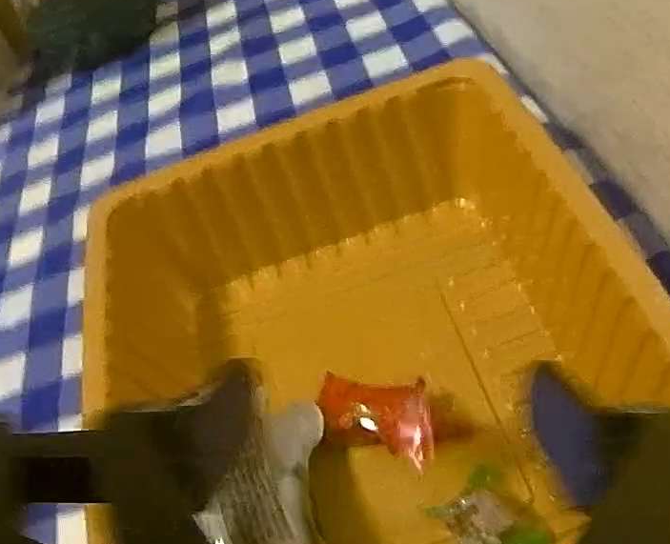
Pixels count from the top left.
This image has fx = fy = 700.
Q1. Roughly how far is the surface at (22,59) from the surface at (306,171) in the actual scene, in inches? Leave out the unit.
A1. 18.6

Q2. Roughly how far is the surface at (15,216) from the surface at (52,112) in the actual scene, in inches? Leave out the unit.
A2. 5.1

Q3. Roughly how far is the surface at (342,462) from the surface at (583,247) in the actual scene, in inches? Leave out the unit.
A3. 5.1

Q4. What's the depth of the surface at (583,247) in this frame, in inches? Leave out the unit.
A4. 10.0

